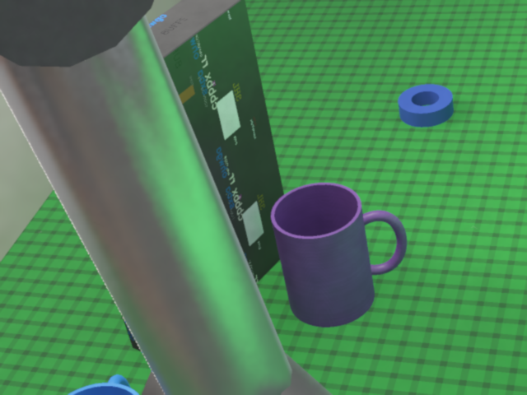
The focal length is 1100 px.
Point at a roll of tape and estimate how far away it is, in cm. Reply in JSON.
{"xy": [429, 113], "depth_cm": 123.9}
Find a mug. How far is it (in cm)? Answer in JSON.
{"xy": [333, 259], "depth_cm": 96.7}
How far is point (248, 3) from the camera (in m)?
1.58
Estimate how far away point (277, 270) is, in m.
1.09
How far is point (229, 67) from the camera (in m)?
0.96
